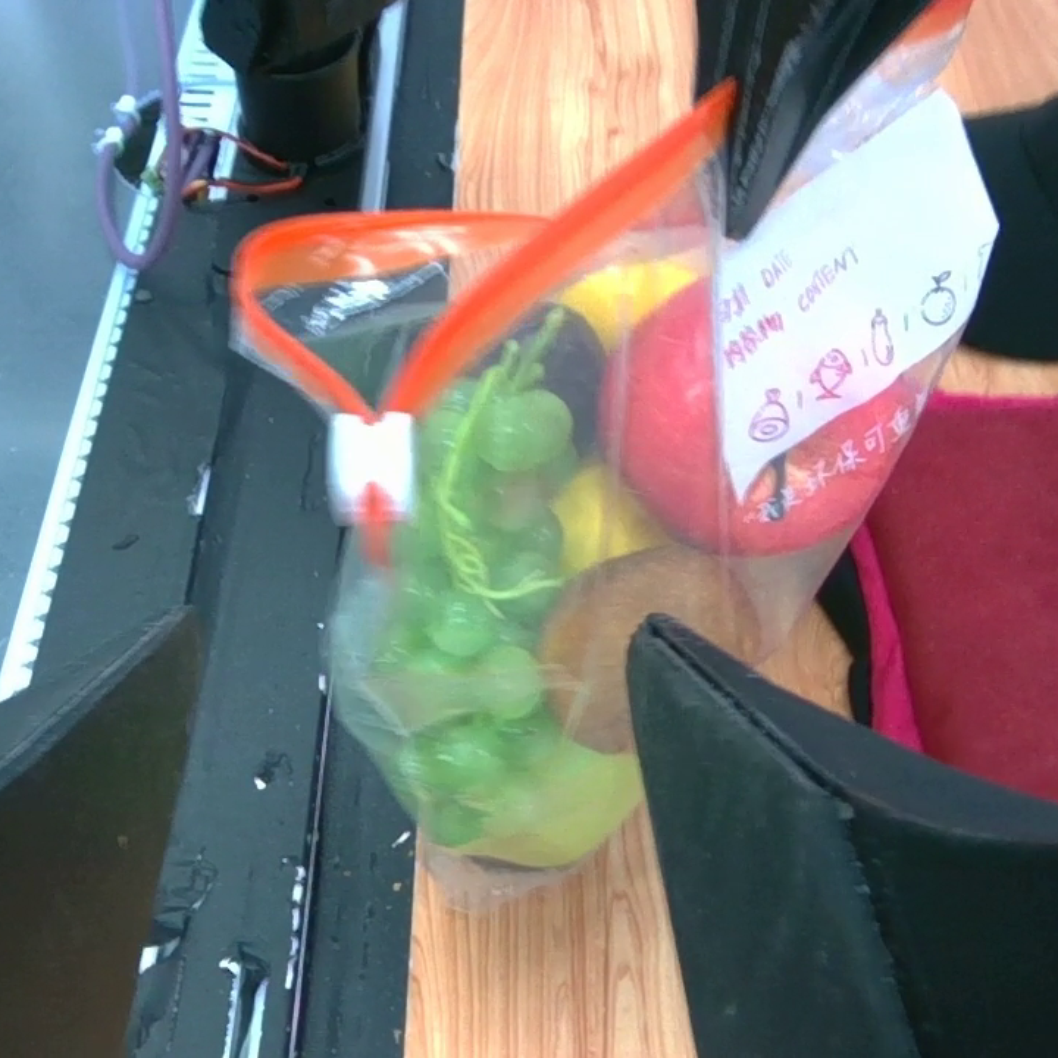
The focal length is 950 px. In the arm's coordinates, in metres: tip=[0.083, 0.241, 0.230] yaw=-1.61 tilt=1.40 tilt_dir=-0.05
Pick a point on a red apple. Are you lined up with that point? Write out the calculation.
Red apple: pixel (660, 423)
Spot straight below the gripper: (394, 878)
Gap right in the image ≈ 0.055 m
Gap up in the image ≈ 0.059 m
Image right, in the arm's axes = (cos(yaw), sin(yaw)) = (cos(-1.61), sin(-1.61)) = (-0.039, -0.999)
Image up, in the arm's axes = (-sin(yaw), cos(yaw)) = (0.999, -0.039)
Move = gap right · image right + gap up · image up = 0.055 · (-0.039, -0.999) + 0.059 · (0.999, -0.039) = (0.057, -0.057) m
New position = tip + move = (0.083, 0.241) + (0.057, -0.057) = (0.140, 0.184) m
Distance to move = √(0.057² + (-0.057)²) = 0.081 m
Lined up (within 0.02 m)? 0.081 ≥ 0.02, so no
